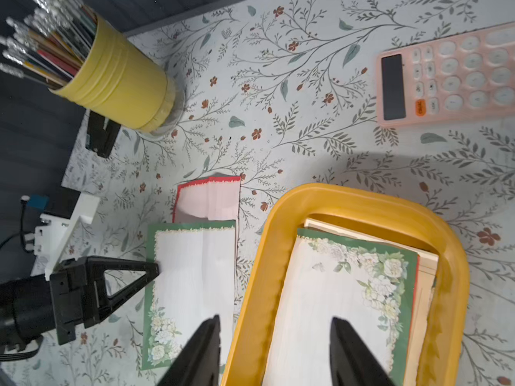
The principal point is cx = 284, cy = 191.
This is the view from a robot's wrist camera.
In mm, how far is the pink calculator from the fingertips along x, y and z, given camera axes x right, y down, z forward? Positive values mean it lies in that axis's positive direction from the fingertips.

(192, -152, 155)

